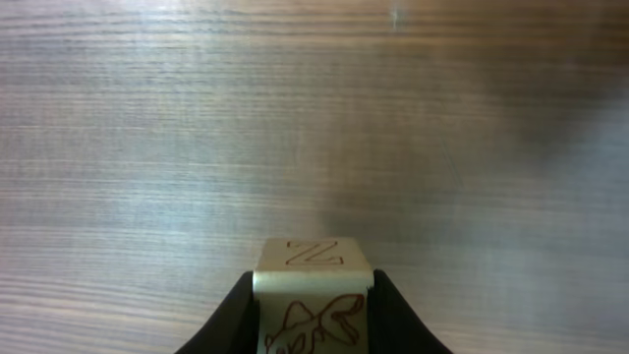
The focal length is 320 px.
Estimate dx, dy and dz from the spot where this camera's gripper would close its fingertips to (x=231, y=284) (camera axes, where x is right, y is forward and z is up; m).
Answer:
(-0.040, 0.059, -0.018)

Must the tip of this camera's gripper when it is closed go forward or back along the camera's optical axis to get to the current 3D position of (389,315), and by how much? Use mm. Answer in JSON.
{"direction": "back", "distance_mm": 27}

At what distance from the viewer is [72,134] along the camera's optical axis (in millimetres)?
128

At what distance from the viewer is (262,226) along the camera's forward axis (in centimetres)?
13.8

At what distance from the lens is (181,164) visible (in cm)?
12.9

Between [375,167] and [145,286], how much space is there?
12.9 cm

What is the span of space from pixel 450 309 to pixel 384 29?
0.412 feet

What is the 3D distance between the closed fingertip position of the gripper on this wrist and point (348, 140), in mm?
55

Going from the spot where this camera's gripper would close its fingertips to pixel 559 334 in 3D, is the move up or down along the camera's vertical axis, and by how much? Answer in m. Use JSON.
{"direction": "down", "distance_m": 0.040}

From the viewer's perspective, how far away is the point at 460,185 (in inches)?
4.82

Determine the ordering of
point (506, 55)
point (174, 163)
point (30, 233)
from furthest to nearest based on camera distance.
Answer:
point (30, 233)
point (174, 163)
point (506, 55)

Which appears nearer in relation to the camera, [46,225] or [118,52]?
[118,52]

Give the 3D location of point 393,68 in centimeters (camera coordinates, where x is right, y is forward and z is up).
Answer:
(2.6, 10.7, 3.7)

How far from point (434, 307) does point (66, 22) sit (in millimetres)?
187

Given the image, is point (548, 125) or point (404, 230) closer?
point (548, 125)

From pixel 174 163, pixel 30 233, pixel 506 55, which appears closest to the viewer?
pixel 506 55

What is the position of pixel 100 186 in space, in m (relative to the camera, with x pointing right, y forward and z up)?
(-0.093, 0.137, -0.004)

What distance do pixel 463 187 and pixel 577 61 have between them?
54 millimetres

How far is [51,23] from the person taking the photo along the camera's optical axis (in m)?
0.111

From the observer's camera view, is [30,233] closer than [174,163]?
No

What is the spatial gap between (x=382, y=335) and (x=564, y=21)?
0.107 metres

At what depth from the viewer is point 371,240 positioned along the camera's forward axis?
13.6cm

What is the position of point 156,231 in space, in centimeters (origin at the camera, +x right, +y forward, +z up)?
(-7.2, 14.5, -2.4)

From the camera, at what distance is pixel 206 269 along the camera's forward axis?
0.151 metres

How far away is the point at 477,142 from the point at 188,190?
115mm

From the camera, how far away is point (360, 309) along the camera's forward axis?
0.079 meters

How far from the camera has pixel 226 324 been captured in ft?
0.212
